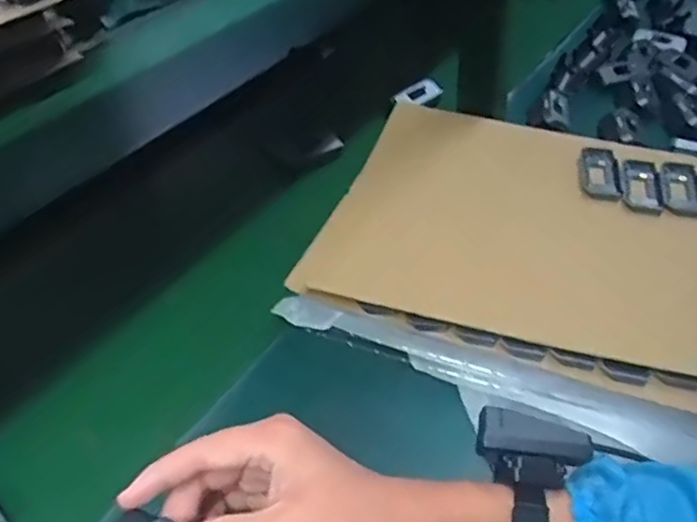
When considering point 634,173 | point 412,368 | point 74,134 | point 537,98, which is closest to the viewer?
point 412,368

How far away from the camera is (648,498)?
384 millimetres

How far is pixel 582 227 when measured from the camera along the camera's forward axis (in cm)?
66.1

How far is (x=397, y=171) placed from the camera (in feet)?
2.450

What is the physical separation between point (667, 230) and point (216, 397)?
441 mm

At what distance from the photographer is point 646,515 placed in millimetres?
370

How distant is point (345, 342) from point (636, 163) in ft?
1.127

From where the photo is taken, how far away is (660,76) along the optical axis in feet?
2.770

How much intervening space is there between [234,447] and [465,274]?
0.457m

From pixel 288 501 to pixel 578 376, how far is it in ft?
0.808

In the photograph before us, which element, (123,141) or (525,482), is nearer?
(525,482)

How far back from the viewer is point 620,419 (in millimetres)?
484

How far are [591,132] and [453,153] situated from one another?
19.8 centimetres

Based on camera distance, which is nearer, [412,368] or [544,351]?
[544,351]

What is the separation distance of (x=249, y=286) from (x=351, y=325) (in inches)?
3.91

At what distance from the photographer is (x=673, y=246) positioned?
0.620 metres

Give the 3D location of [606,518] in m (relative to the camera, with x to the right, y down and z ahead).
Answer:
(0.151, 0.151, 0.374)

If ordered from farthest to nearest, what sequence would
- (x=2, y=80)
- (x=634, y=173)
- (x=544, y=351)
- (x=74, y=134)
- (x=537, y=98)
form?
(x=74, y=134) > (x=2, y=80) > (x=537, y=98) > (x=634, y=173) > (x=544, y=351)

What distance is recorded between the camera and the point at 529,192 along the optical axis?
0.667 meters

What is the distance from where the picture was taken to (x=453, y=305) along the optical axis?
804mm

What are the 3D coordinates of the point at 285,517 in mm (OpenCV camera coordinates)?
(-35, 143, 368)

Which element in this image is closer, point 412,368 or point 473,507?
point 473,507

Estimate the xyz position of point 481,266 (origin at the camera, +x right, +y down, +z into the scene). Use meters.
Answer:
(0.157, 0.006, 0.760)
